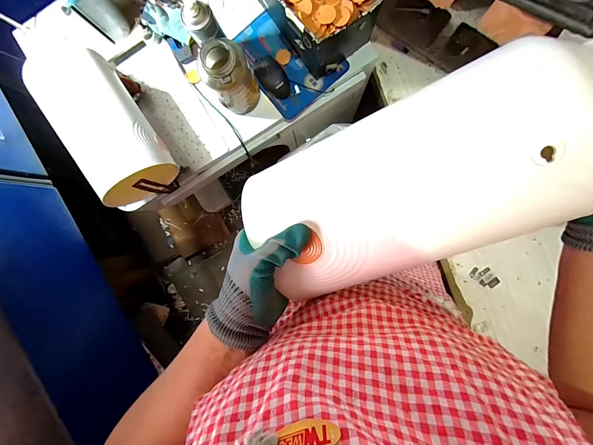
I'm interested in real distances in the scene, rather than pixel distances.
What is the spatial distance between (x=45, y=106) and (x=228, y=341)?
1.996 feet

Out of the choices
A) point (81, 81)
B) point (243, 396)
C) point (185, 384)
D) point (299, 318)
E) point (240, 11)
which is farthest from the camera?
point (240, 11)

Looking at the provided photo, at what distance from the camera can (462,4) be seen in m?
0.603

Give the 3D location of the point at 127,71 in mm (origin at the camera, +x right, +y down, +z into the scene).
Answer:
(-449, -401, 754)

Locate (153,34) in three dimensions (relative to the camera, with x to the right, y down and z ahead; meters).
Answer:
(-0.366, -0.482, 0.724)

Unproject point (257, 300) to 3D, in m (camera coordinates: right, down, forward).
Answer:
(-0.035, 0.069, 0.250)

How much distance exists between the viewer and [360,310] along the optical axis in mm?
273

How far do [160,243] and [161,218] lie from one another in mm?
131

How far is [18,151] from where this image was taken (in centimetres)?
60.0

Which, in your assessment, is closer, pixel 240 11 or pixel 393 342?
pixel 393 342

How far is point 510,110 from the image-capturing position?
21.0 centimetres

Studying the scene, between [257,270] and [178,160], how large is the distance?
0.601 metres

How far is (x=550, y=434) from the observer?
0.167 m

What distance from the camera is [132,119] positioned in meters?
0.556

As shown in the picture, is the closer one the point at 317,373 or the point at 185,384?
the point at 317,373

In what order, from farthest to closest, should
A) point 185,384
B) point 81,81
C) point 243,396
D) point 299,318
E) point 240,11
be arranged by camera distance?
point 240,11, point 81,81, point 299,318, point 185,384, point 243,396

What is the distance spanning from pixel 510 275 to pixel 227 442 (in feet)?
2.881

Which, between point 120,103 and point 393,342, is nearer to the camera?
point 393,342

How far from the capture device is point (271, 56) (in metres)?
0.725

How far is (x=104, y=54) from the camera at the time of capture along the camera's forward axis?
2.354 feet

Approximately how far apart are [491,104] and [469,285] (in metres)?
0.722

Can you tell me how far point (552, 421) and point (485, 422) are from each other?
4.9cm

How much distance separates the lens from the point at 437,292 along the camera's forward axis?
1.535ft
